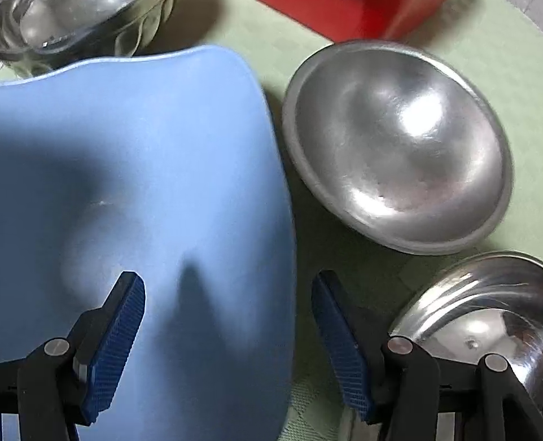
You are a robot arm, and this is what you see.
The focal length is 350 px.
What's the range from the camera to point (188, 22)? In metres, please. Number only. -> 0.230
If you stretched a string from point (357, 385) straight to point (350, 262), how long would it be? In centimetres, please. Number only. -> 9.7
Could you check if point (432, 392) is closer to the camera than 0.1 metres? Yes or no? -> yes
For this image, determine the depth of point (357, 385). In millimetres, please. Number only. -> 75
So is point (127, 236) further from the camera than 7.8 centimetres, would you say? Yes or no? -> yes
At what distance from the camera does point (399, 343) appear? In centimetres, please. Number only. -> 7.9
